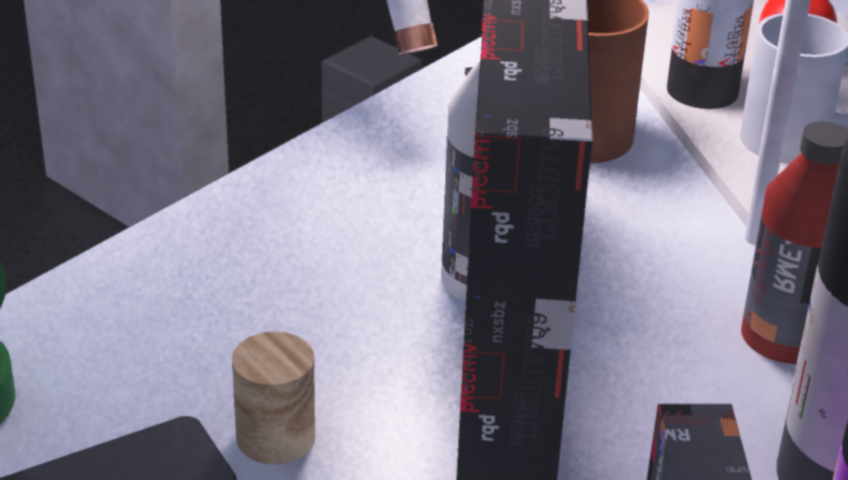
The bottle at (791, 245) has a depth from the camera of 105.5 cm.
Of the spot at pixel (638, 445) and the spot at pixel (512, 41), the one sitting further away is the spot at pixel (638, 445).
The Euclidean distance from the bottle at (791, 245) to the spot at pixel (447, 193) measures 23.2 cm.
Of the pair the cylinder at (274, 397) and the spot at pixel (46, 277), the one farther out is the spot at pixel (46, 277).
